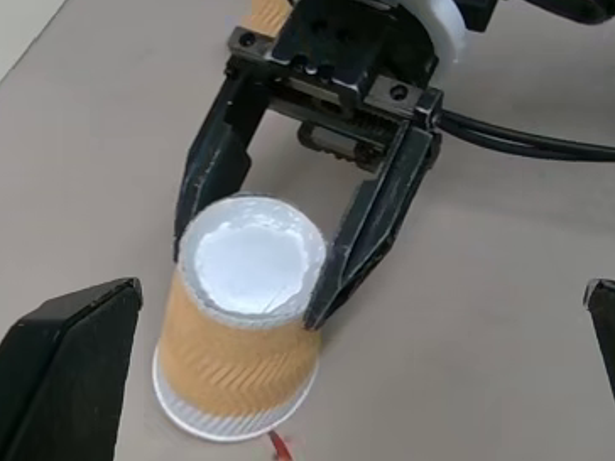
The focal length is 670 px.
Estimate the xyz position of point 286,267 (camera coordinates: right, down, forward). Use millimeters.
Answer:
(-7, 13, 225)

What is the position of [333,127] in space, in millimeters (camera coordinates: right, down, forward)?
(10, -39, 255)

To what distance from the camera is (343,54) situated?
22.4cm

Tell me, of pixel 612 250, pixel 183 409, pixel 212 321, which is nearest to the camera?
pixel 212 321

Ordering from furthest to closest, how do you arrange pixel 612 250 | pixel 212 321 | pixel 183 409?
pixel 612 250
pixel 183 409
pixel 212 321

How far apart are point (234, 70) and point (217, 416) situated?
13.6 cm

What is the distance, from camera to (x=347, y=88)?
22.1cm

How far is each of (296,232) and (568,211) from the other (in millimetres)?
194

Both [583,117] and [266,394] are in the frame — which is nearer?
[266,394]

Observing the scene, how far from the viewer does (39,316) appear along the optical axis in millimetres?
79

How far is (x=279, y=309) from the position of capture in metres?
0.22

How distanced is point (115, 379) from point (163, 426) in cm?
19.6

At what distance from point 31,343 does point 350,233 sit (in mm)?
157

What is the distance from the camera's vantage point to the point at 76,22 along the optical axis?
1.491ft

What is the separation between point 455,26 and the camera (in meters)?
0.24

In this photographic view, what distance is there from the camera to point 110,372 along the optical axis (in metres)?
0.09

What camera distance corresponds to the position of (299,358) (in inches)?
9.91

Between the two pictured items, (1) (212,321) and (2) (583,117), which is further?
(2) (583,117)

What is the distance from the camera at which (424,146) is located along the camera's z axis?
0.748 feet

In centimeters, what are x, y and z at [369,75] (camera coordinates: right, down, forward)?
(2.1, -5.1, 22.4)

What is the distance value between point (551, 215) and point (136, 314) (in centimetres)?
29.9

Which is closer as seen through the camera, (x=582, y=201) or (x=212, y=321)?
(x=212, y=321)

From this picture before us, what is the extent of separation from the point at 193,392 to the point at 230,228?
0.07 metres
